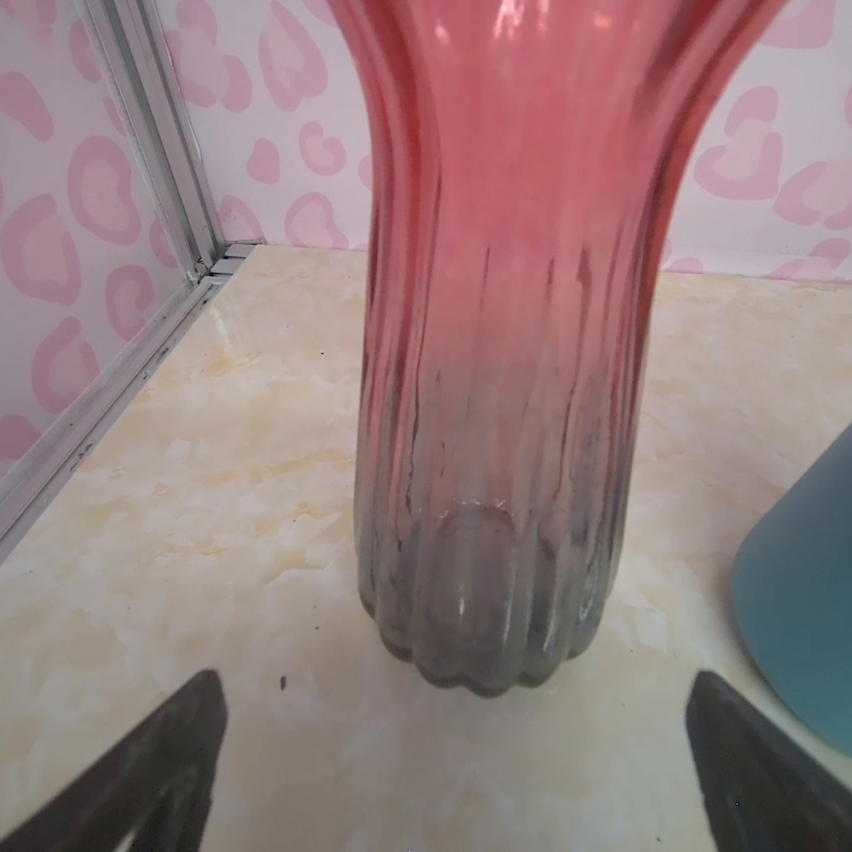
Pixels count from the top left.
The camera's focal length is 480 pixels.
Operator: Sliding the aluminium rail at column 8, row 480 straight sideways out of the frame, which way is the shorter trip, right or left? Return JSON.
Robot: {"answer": "left"}
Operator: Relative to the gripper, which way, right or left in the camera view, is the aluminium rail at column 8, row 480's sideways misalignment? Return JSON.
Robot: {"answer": "left"}
